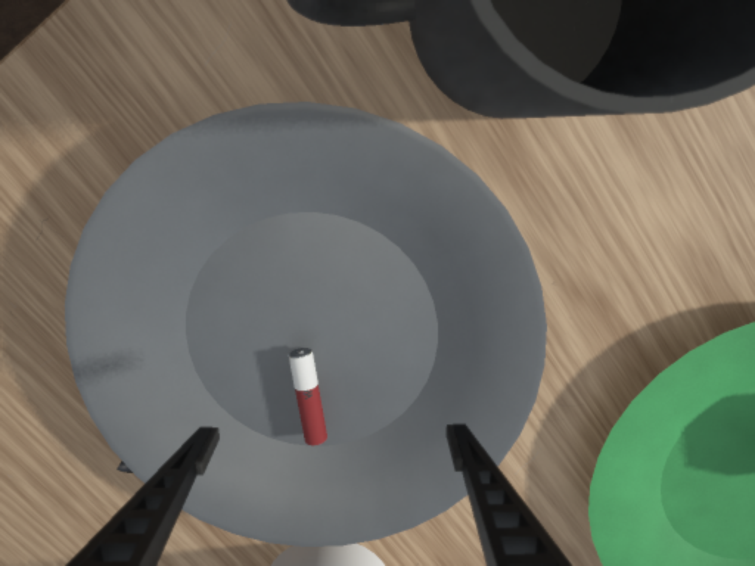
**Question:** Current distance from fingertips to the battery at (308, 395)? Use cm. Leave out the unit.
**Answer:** 7.3

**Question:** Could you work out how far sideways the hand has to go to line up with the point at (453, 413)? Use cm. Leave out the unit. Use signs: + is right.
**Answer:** +4.9

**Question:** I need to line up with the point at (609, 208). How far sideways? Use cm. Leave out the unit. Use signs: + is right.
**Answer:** +11.2

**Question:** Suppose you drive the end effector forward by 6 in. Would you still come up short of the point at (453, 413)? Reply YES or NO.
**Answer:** NO.

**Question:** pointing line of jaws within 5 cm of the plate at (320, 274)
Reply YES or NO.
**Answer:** YES.

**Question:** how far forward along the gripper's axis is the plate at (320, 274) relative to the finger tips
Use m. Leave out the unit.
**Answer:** 0.077

